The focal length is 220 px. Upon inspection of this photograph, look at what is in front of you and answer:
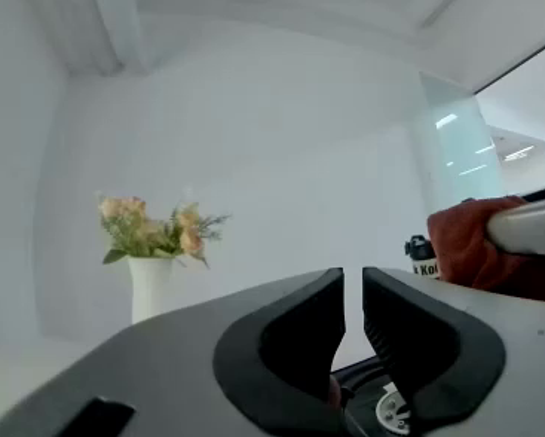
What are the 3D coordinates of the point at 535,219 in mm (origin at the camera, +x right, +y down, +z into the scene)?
(120, 10, 61)

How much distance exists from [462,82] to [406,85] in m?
0.866

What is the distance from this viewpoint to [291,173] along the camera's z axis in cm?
112.4

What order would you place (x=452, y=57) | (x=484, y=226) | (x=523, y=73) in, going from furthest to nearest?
(x=452, y=57), (x=523, y=73), (x=484, y=226)

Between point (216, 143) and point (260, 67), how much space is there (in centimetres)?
54.0

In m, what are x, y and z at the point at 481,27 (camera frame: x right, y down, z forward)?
(1.812, -1.712, 0.950)

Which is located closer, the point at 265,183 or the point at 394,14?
the point at 265,183

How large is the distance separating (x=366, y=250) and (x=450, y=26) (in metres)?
2.477

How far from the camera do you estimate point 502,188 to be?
1285mm

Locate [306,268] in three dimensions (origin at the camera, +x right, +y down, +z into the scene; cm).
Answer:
(15.3, 23.7, 108.9)

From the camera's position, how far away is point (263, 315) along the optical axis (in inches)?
3.04

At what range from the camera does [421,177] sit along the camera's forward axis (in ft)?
3.957

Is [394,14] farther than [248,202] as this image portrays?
Yes

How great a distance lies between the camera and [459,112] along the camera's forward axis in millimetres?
1307

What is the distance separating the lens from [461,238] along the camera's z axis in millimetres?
110

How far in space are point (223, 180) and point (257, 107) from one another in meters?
0.428

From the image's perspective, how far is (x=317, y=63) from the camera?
1207 mm

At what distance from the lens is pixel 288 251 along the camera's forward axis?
3.569ft

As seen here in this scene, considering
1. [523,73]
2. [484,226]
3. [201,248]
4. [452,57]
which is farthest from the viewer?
[452,57]

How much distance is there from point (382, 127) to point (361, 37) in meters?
0.929

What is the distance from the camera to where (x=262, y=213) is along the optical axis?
3.581ft

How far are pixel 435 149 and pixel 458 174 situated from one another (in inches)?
10.81
